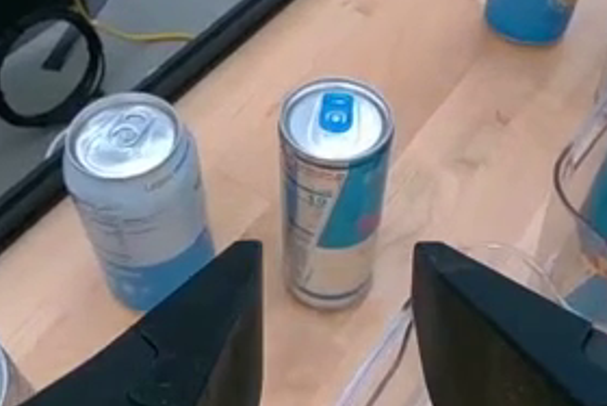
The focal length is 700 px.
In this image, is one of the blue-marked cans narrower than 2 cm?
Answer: no
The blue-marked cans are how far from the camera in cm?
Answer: approx. 31.9 cm
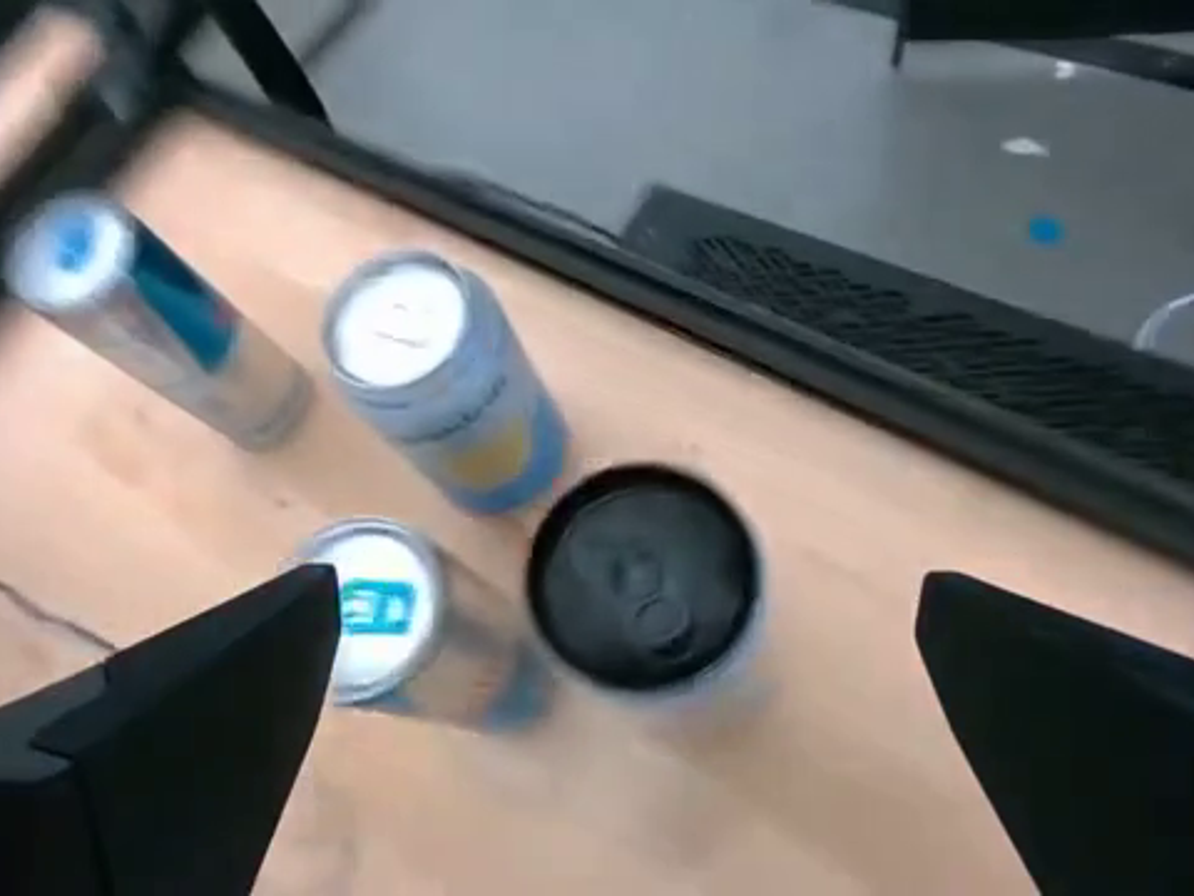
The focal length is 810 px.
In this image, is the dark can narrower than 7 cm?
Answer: yes
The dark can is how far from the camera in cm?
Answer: approx. 18.6 cm
